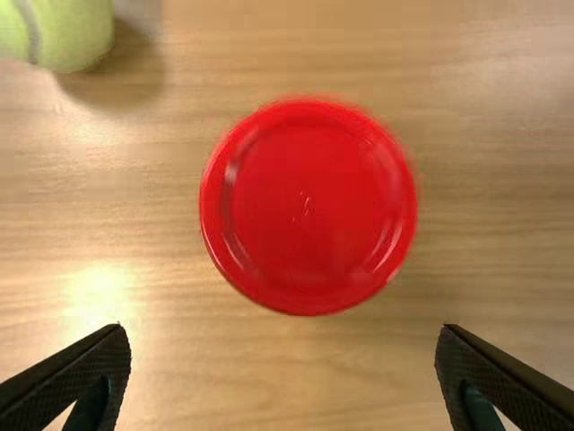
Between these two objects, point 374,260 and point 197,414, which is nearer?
point 374,260

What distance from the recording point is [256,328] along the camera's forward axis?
0.206 metres

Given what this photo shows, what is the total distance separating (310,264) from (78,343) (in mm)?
60

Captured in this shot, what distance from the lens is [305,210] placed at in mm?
97

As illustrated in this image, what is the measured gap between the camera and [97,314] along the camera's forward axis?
20.6cm

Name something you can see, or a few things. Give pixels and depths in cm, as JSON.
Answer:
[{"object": "ball", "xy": [55, 31], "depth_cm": 17.0}]

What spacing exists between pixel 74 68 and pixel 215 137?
3.38 inches

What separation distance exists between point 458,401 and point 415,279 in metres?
0.132

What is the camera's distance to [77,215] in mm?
211

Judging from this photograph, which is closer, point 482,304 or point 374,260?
point 374,260

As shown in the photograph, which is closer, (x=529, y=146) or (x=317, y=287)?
(x=317, y=287)

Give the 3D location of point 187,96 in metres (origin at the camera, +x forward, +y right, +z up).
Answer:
(0.216, -0.058, 0.075)

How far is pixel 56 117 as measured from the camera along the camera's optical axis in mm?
215

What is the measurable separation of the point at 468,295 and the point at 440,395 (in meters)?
0.061

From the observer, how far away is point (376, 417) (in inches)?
8.00

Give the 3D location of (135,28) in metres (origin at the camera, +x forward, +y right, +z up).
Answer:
(0.218, -0.092, 0.120)

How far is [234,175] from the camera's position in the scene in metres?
0.098

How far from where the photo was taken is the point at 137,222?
21.0 centimetres
